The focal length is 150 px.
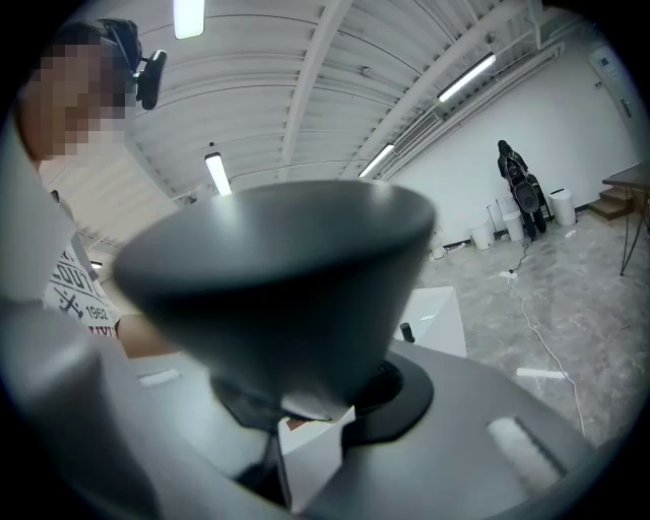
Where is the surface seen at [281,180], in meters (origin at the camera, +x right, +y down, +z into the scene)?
(-0.916, -1.464, 2.701)

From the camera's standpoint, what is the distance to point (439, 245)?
3.15 meters

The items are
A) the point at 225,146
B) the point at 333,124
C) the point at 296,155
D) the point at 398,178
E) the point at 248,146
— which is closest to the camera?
the point at 225,146

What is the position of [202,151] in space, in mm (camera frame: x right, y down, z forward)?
(-1604, -1321, 1371)

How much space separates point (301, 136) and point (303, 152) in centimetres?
39.0

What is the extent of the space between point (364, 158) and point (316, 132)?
1469mm

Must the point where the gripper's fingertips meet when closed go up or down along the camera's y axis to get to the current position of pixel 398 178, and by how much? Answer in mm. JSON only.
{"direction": "up", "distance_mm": 2241}

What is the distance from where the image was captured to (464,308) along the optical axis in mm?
1217

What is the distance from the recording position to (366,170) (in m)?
3.25

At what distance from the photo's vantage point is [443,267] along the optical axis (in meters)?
2.51

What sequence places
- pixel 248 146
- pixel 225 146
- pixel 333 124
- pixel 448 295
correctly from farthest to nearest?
pixel 333 124
pixel 248 146
pixel 225 146
pixel 448 295

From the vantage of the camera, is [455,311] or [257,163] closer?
[455,311]

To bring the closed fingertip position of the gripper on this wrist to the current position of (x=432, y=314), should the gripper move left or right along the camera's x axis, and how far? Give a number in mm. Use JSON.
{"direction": "right", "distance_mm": 535}

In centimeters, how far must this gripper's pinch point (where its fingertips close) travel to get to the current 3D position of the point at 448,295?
94.7

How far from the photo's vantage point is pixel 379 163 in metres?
3.49

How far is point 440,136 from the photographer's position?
7.854 feet

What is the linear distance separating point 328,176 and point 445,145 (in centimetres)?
284.5

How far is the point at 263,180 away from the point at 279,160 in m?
0.58

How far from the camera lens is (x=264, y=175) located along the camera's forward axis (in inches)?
99.43

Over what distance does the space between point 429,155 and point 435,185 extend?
72.8 centimetres

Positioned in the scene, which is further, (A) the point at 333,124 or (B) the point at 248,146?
(A) the point at 333,124

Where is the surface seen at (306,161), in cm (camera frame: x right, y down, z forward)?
(-44.3, -180.4, 264.0)

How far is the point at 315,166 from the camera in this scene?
2.92 m

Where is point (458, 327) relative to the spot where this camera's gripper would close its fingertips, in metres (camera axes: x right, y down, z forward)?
(0.794, 0.383, 0.608)

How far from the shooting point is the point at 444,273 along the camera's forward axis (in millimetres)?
2253

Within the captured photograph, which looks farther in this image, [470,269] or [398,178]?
[398,178]

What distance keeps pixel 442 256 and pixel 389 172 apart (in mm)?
2567
